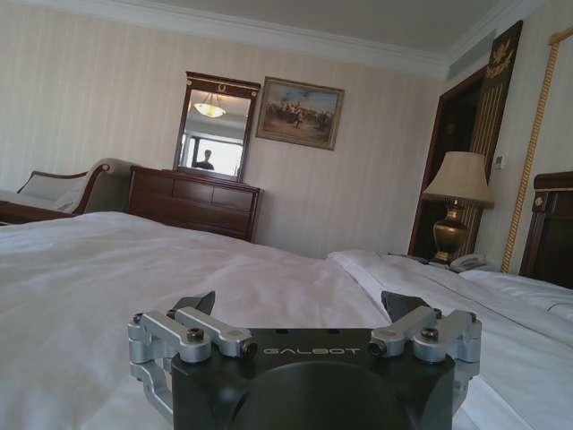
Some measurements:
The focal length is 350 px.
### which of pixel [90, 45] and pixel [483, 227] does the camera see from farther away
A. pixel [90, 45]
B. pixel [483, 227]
A. pixel [90, 45]

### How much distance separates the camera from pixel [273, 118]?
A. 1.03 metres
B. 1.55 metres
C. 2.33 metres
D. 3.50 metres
D. 3.50 metres

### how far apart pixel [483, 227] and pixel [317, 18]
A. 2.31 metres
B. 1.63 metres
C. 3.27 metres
A. 2.31 metres

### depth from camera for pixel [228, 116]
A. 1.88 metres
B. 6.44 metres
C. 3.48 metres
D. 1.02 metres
C. 3.48 metres

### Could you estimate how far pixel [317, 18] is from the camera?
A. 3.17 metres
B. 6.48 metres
A. 3.17 metres

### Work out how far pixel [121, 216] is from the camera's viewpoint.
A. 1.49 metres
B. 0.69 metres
A. 1.49 metres

